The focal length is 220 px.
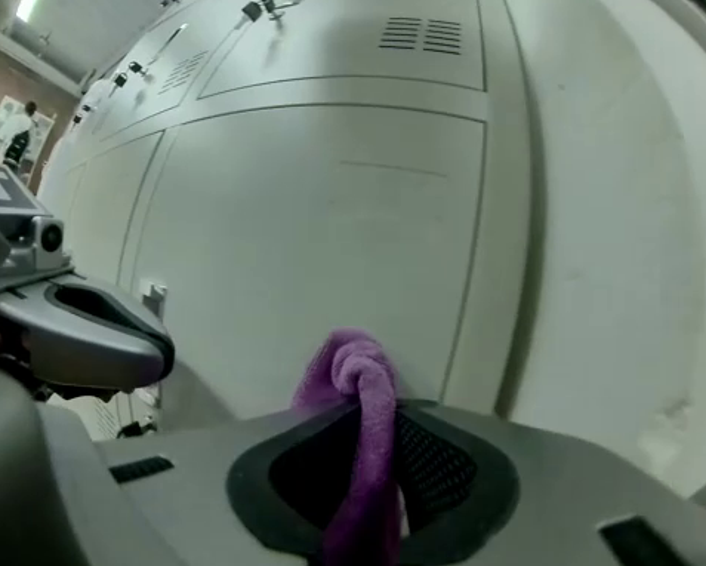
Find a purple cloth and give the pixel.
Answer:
[358, 491]

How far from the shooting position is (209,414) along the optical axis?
134 mm

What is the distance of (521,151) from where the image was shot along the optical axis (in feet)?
0.336

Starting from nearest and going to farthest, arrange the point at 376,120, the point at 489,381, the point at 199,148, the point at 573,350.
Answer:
the point at 573,350
the point at 489,381
the point at 376,120
the point at 199,148

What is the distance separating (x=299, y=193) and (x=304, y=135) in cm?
4.3

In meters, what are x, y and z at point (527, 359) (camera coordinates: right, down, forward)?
(0.091, 0.040, 0.094)

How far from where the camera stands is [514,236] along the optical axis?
102mm

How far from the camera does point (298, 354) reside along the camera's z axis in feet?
0.402

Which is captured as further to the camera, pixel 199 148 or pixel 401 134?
pixel 199 148

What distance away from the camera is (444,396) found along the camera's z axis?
0.342ft

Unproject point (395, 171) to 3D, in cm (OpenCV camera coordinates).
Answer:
(2.3, -6.4, 11.8)

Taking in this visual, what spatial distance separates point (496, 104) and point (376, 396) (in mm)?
190

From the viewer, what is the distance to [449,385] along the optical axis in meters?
0.105

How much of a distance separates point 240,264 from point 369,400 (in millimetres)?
108

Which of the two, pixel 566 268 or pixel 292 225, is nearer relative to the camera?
pixel 566 268

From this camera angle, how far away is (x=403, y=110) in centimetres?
12.0

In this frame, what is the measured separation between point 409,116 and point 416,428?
0.551ft

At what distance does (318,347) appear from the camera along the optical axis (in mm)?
120
